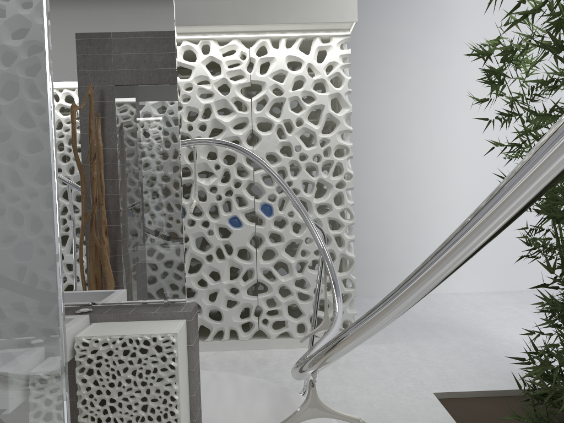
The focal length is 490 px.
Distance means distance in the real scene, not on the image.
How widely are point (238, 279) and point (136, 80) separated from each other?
8.92ft

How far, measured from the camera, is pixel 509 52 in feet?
9.46

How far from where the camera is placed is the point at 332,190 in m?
4.89

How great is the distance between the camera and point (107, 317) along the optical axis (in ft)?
8.28

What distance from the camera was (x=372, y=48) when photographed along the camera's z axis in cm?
708

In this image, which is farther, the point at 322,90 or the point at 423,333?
the point at 322,90

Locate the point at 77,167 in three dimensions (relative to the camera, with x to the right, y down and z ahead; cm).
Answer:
(-109, -24, 261)

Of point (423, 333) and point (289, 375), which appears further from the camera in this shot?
point (423, 333)

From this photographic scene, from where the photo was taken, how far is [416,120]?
714 cm

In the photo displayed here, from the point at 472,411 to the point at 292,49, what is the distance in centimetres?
356

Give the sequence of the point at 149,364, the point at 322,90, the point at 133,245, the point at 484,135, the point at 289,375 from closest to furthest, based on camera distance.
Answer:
1. the point at 149,364
2. the point at 133,245
3. the point at 289,375
4. the point at 322,90
5. the point at 484,135

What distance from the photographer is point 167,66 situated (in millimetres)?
2596

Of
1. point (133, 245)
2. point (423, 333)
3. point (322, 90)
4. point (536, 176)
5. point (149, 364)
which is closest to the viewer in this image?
point (536, 176)

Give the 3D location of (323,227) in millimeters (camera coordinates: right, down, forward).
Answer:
(418, 163, 4910)

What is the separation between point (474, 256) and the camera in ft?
23.8

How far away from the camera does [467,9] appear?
7.08m

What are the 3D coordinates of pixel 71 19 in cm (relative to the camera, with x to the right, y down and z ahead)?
(-111, -101, 257)

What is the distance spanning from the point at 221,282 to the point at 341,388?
163 centimetres

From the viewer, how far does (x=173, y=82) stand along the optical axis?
8.54ft

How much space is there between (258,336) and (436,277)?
4.25 metres

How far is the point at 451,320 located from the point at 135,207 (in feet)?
14.6

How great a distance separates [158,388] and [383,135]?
5622 mm

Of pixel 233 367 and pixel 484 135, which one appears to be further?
pixel 484 135
